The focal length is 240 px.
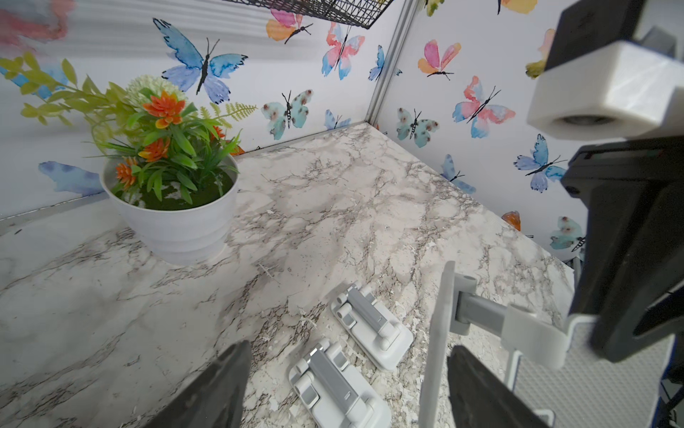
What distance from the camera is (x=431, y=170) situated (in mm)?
736

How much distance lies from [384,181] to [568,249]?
554mm

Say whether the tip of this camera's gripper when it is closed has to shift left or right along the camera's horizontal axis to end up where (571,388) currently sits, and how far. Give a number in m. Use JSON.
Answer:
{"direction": "right", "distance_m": 0.104}

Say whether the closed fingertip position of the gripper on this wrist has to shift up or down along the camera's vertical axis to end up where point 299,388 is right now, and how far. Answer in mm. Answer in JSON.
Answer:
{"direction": "down", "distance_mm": 120}

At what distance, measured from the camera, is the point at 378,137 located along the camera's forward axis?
0.77m

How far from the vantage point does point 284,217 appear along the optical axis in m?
0.43

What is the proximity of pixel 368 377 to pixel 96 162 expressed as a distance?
47.0 cm

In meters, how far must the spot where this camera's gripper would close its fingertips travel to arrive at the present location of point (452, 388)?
0.04

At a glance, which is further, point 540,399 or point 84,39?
point 84,39

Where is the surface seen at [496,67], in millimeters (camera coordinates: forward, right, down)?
(614, 386, -362)

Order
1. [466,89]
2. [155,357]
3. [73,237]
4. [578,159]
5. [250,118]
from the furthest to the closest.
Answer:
[466,89], [250,118], [73,237], [155,357], [578,159]

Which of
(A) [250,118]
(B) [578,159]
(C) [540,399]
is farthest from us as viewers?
(A) [250,118]

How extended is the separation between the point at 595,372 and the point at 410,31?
32.36 inches

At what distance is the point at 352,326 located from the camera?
0.33m

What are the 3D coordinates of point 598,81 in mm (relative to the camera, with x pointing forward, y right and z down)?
(70, 74, -37)

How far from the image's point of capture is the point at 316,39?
51.4 cm

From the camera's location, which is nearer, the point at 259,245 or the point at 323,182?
the point at 259,245

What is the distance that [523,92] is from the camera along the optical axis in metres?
0.60

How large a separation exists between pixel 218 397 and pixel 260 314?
0.26 metres

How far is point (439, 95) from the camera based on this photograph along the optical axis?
713mm

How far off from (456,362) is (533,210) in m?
0.78

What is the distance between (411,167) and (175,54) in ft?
1.88

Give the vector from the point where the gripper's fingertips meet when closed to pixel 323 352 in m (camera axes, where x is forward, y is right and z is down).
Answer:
(0.192, -0.026, 0.100)

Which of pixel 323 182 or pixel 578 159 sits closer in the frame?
pixel 578 159

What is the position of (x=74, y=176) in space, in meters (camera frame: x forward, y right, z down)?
(0.334, -0.378, -0.055)

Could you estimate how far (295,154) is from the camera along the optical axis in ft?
1.85

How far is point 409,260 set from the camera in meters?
0.46
